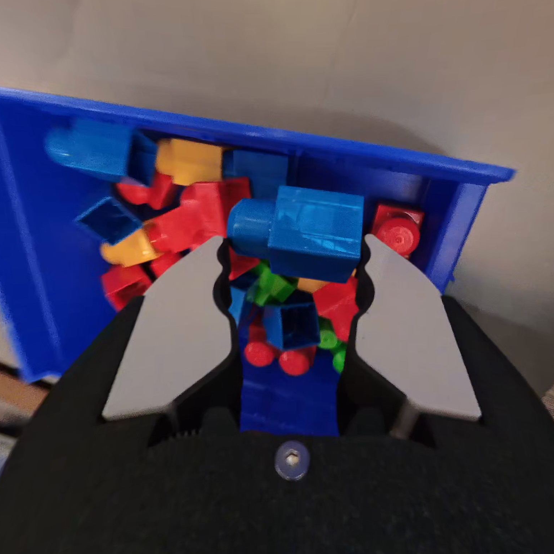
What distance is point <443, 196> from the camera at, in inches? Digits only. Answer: 6.5
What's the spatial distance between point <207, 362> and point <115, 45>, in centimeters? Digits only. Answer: 26.1
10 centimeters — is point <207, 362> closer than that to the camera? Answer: Yes.
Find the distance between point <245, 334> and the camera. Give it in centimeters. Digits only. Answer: 30.0
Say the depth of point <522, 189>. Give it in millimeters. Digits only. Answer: 179
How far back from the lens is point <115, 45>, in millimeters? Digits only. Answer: 214
